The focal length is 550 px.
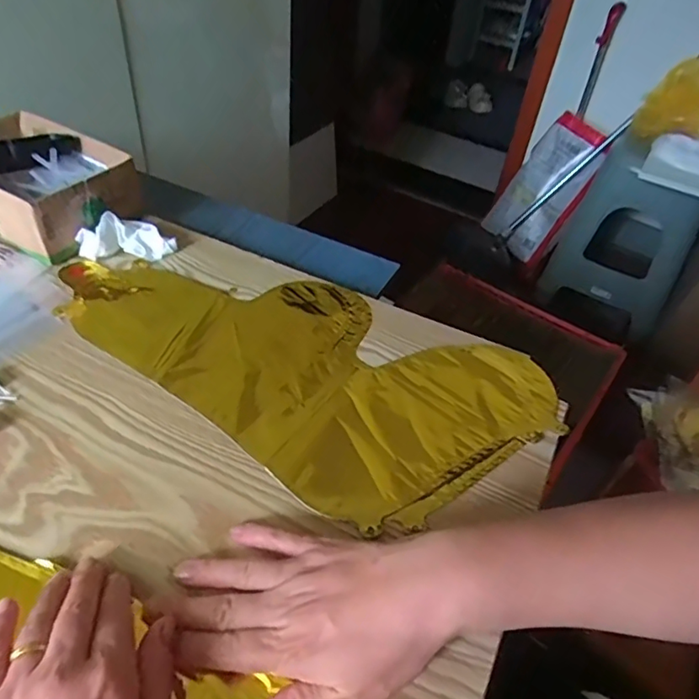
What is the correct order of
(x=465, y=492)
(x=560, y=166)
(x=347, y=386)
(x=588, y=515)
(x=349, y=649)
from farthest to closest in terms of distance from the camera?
1. (x=560, y=166)
2. (x=347, y=386)
3. (x=465, y=492)
4. (x=588, y=515)
5. (x=349, y=649)

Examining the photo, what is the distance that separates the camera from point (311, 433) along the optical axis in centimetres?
43.0

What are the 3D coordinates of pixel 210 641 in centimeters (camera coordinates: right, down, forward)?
(-7.6, 15.9, 30.3)

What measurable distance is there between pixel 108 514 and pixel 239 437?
0.103 metres

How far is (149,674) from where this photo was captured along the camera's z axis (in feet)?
0.923

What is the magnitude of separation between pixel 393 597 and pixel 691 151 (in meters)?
1.893

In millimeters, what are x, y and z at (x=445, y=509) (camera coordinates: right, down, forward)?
(68, 113, 390)

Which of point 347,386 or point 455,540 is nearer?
point 455,540

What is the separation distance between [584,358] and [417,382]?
0.614 meters

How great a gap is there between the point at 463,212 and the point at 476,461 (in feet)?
6.168

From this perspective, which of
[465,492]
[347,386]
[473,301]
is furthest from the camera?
[473,301]

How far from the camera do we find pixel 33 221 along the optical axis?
0.522m

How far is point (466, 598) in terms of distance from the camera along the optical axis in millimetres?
286

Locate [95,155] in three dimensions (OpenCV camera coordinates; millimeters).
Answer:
(-284, -217, 620)

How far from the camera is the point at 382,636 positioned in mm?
281

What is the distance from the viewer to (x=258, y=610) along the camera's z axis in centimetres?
30.7

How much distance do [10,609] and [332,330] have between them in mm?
317

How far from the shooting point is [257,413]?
0.439 meters

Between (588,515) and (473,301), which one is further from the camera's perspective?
(473,301)

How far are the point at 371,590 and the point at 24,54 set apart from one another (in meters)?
0.998

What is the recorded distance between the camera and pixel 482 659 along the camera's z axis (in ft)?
1.055

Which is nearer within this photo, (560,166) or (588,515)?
(588,515)

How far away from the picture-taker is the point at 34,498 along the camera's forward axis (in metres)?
0.375
